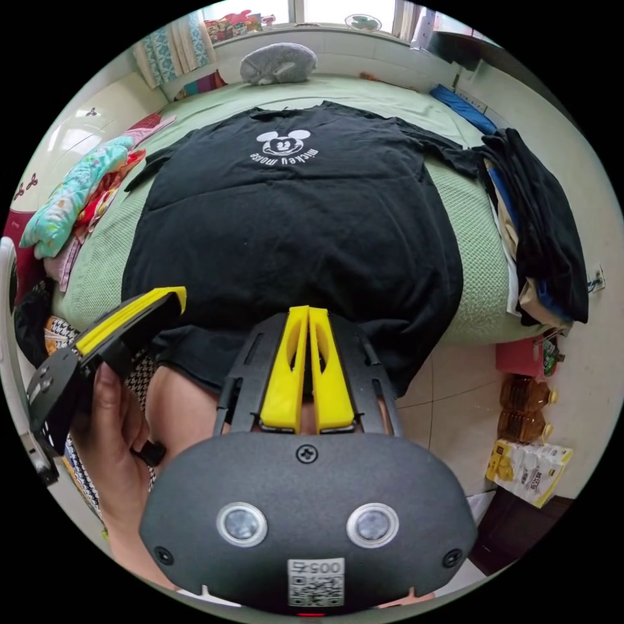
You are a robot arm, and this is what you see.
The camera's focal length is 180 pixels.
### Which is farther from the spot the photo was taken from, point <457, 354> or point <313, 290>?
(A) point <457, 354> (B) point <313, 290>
A

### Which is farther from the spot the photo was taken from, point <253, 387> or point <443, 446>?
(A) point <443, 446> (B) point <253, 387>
A

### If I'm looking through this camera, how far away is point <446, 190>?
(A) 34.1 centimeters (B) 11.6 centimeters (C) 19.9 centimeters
C

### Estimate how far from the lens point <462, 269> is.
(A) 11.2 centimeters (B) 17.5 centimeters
B

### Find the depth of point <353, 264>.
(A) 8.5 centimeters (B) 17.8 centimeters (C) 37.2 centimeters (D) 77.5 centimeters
B

